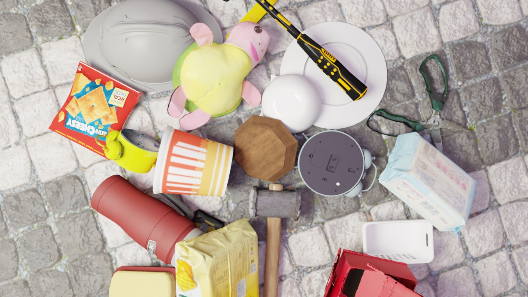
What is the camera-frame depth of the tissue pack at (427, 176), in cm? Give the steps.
Edge pixels: (390, 153), (469, 215)
True size parallel to the image plane: about 18.2 cm
Apparent size = sqrt((469 - 390)^2 + (215 - 153)^2) = 100 px
Focal length: about 380 px
Distance from the camera = focal length * true size / apparent size = 380 * 18.2 / 100 = 69.2 cm
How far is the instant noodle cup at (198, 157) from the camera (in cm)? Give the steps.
Edge pixels: (156, 161), (232, 161)
True size parallel to the image plane: about 13.8 cm
Apparent size = 232 - 156 = 76 px
Distance from the camera = focal length * true size / apparent size = 380 * 13.8 / 76 = 69.0 cm
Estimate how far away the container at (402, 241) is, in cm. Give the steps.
Edge pixels: (362, 244), (433, 241)
True size parallel to the image plane: about 13.5 cm
Apparent size = sqrt((433 - 362)^2 + (244 - 241)^2) = 71 px
Distance from the camera = focal length * true size / apparent size = 380 * 13.5 / 71 = 72.3 cm
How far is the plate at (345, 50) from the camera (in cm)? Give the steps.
Edge pixels: (333, 21), (333, 129)
True size parallel to the image plane: about 20.8 cm
Apparent size = 129 - 21 = 108 px
Distance from the camera = focal length * true size / apparent size = 380 * 20.8 / 108 = 73.2 cm
